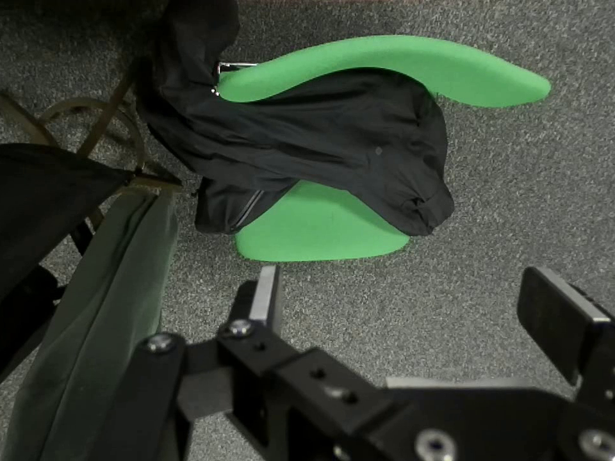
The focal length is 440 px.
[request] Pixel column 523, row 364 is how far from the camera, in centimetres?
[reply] Approx. 212.5 centimetres.
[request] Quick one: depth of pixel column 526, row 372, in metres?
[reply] Approx. 2.163 metres.
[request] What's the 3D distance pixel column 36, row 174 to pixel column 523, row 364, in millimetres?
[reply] Approx. 2189 millimetres.
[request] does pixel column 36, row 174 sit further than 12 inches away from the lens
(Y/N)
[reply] Y.
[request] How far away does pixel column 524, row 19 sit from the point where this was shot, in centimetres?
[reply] Approx. 133.2 centimetres.
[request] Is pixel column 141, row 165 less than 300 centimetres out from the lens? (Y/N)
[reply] Y.
